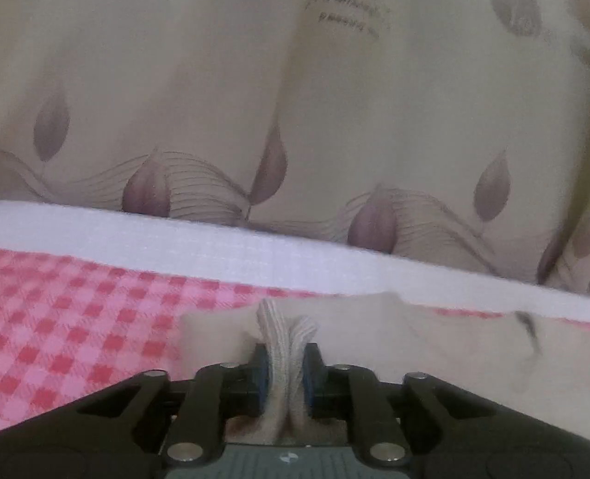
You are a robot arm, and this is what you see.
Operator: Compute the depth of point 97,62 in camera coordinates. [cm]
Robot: 28.4
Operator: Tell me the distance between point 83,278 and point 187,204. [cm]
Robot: 15.2
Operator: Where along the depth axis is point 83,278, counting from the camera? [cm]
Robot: 23.1
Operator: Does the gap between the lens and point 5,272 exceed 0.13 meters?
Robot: Yes
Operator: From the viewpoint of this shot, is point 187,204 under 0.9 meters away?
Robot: Yes
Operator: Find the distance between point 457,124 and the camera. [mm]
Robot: 336
